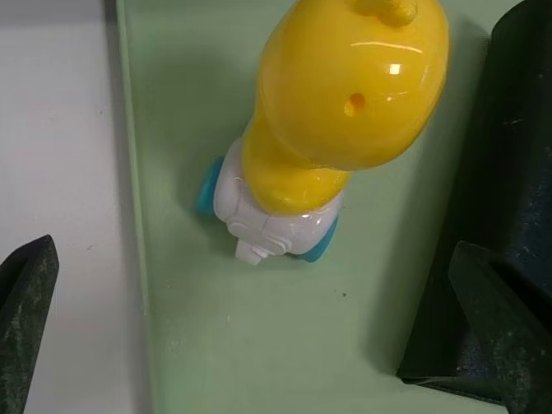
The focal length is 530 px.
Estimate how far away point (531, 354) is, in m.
0.088
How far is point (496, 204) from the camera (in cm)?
20.7
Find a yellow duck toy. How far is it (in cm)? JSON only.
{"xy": [356, 49], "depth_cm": 12.4}
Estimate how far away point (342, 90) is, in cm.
12.8
